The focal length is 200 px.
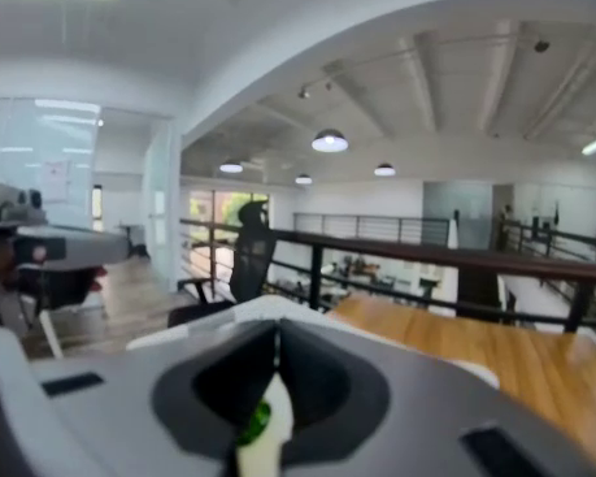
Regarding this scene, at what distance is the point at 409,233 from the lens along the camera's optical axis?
6166 mm

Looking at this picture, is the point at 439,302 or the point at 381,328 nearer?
the point at 381,328

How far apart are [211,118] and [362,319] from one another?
2.299 meters

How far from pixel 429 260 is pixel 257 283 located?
832 mm

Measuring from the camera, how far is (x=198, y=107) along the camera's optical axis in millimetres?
1944

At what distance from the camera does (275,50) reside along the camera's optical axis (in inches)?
42.82

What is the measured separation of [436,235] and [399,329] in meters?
6.527

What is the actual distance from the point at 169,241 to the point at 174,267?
374 mm

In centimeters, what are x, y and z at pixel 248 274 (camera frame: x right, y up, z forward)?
(-29.6, -22.3, 114.4)

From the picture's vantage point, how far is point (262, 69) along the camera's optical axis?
118.0cm

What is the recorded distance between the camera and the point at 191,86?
6.910 ft

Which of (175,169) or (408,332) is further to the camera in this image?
(175,169)

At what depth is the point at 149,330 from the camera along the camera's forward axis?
1.469m

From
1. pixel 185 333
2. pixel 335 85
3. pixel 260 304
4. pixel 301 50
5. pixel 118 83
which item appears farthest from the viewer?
pixel 335 85

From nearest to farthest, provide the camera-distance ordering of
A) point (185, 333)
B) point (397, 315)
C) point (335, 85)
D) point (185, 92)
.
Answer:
point (185, 333) → point (397, 315) → point (185, 92) → point (335, 85)

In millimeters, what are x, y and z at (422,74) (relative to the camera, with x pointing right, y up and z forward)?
(2358, 2884, 2558)

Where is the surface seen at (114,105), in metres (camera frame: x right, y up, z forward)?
(-2.179, 1.589, 1.431)

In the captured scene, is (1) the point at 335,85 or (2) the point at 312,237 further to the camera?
(1) the point at 335,85

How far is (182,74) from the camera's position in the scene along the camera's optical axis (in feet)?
6.444

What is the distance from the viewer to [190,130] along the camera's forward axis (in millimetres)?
2057

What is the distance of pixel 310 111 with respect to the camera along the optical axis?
4.284 m

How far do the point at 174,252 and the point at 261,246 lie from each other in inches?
78.02

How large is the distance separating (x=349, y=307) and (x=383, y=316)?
0.133m
